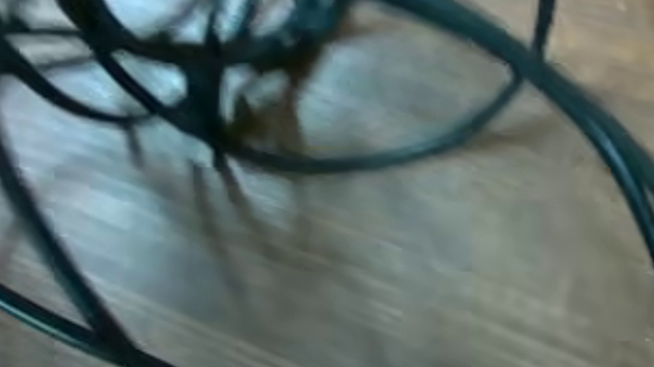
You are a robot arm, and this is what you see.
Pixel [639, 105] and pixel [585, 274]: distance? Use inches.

Somewhere around 1.6 inches.

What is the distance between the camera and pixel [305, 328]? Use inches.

That's 6.5 inches.

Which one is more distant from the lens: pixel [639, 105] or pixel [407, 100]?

pixel [407, 100]

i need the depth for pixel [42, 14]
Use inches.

I'd estimate 9.0 inches.

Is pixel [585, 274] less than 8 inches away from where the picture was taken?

yes

